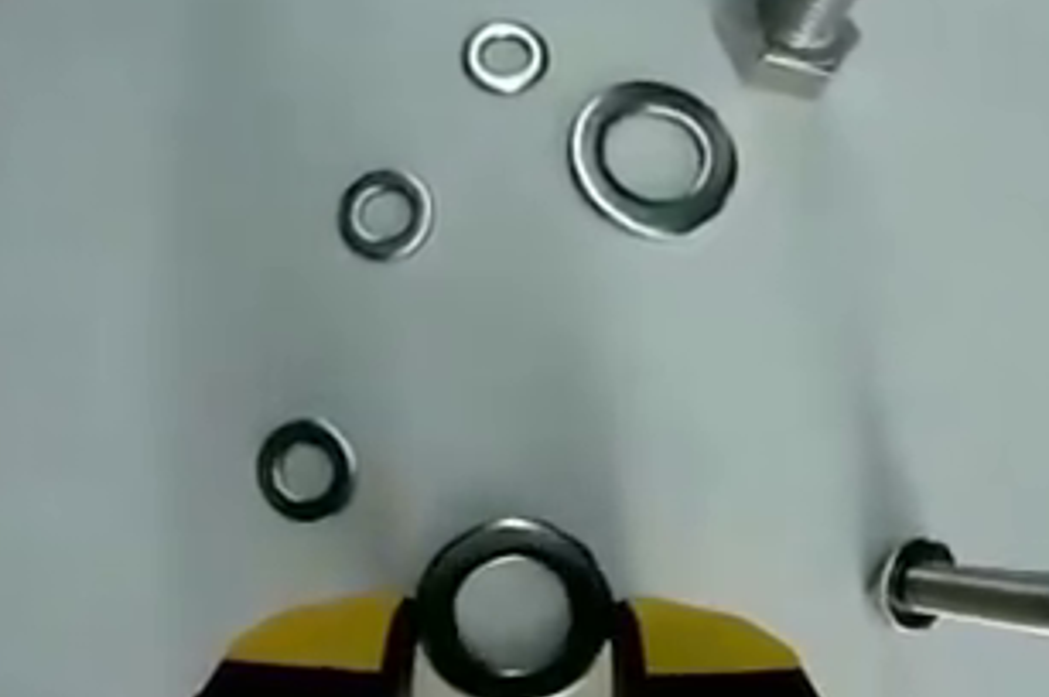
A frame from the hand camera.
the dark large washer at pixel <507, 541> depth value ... 12.5 centimetres
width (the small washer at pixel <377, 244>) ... 1.9 centimetres
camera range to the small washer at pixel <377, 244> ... 14.1 centimetres
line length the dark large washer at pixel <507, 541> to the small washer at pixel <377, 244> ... 6.2 centimetres
